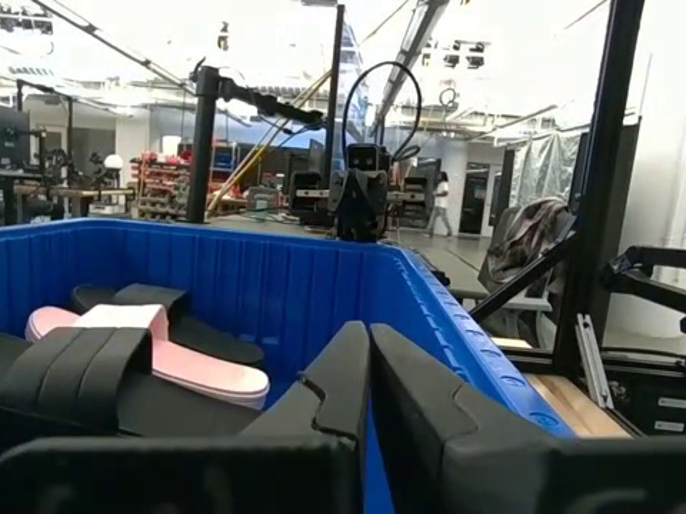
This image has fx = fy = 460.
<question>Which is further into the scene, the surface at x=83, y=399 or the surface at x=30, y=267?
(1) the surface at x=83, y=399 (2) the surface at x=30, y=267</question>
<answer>(2)</answer>
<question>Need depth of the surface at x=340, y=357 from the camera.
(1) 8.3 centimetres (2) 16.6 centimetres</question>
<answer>(1)</answer>
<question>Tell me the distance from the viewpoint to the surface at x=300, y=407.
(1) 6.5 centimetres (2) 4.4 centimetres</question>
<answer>(1)</answer>
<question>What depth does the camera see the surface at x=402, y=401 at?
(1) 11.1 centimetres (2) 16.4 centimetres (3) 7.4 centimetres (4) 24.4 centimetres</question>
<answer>(3)</answer>
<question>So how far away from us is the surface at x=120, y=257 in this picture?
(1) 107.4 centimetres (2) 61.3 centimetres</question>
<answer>(2)</answer>
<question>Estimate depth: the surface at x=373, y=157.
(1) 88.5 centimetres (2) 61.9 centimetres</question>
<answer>(2)</answer>
